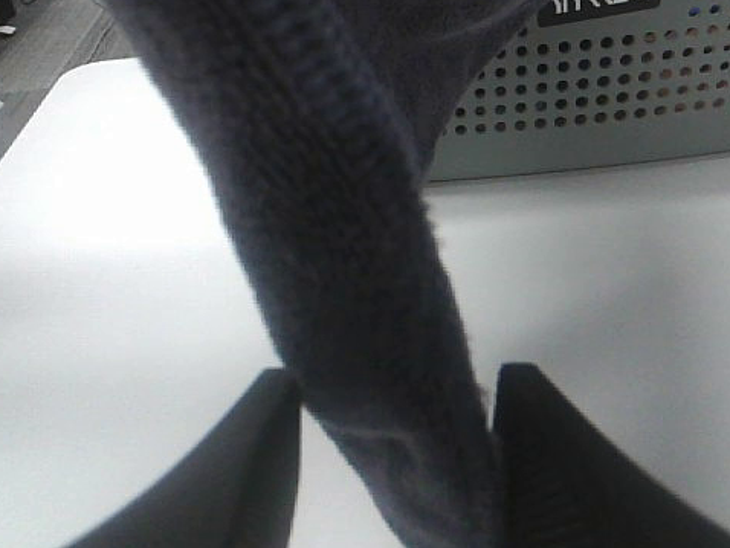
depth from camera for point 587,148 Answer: 38.4 cm.
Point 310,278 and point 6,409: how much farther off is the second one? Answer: 22.9 cm.
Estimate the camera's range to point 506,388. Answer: 10.9 cm.
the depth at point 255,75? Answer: 8.1 cm.
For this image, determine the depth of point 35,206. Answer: 44.7 cm.
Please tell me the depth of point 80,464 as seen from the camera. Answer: 29.6 cm.
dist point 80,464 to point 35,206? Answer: 20.4 cm.
